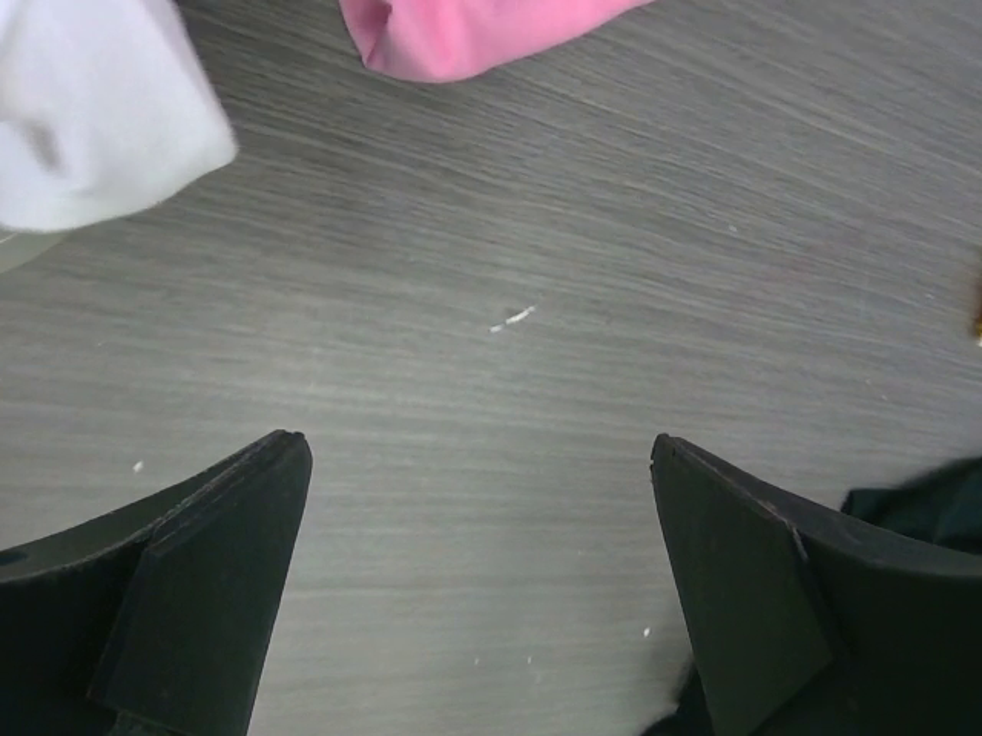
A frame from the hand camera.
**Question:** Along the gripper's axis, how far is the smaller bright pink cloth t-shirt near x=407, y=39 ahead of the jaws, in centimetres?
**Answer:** 10.9 centimeters.

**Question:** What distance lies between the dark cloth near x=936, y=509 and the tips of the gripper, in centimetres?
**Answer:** 40.7 centimeters.

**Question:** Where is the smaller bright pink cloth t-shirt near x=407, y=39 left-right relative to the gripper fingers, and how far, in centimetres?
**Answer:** Left 2.1 centimeters.

